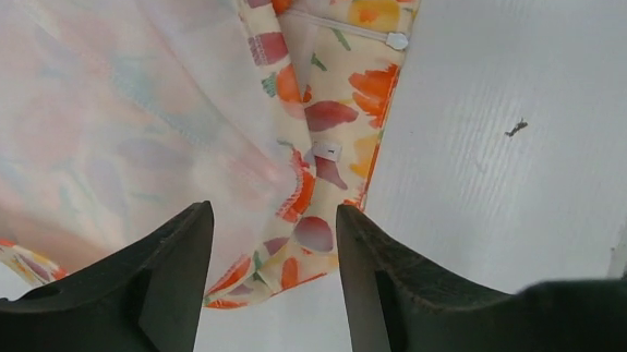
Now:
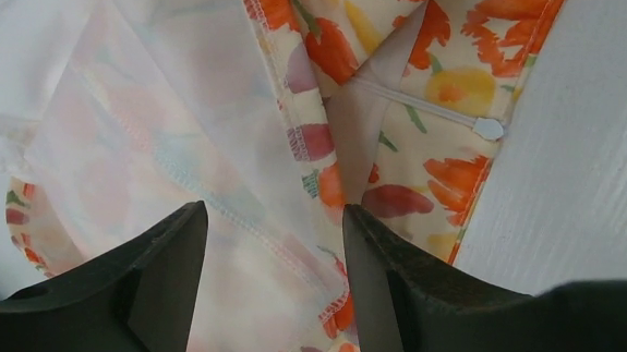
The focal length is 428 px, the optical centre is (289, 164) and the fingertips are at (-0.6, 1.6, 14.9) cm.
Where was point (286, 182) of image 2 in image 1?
[246, 87]
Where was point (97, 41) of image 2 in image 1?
out of view
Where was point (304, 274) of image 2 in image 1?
[258, 183]
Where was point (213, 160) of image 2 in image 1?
[171, 80]
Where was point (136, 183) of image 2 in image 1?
[91, 111]
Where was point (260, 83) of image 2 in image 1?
out of view
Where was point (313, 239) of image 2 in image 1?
[273, 135]
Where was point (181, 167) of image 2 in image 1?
[140, 88]
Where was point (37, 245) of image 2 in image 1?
out of view
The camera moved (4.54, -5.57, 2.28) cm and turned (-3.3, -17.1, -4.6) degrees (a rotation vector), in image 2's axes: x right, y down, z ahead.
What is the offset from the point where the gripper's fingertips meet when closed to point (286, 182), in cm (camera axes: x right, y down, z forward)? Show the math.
In image 1: (246, 87)
Lens distortion: small
Without the rotation = (246, 87) rotated by (3.3, 17.1, 4.6) degrees = (383, 61)
Parallax in y = 61 - 182 = -121 px
Pixels from centre = 61 - 164 = -103 px
Depth = (focal length * move down - pixels from centre * move ahead) / parallax = (428 * (-5.57) - (-103) * 2.28) / (-121) = (-2383.96 - (-234.84)) / (-121) = -2149.12 / (-121) = 17.8 cm
Right of the camera = (x - centre x) * depth / focal length = (286 - 289) * 17.8 / 428 = -0.1 cm
Down from the camera = (y - centre y) * depth / focal length = (182 - 164) * 17.8 / 428 = 0.7 cm
Offset = (right, down, depth) - fingertips = (-0.1, 0.7, 17.8) - (-0.6, 1.6, 14.9) = (0.5, -0.9, 2.9) cm
Between the fingers? no
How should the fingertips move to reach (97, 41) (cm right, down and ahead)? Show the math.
In image 1: out of view, so can't triangulate
Estimated depth ~ 20.6 cm
Right of the camera ~ -9.4 cm
Down from the camera ~ -5.9 cm
Offset = (right, down, depth) - fingertips = (-9.4, -5.9, 20.6) - (-0.6, 1.6, 14.9) = (-8.8, -7.5, 5.7) cm
Between the fingers? no
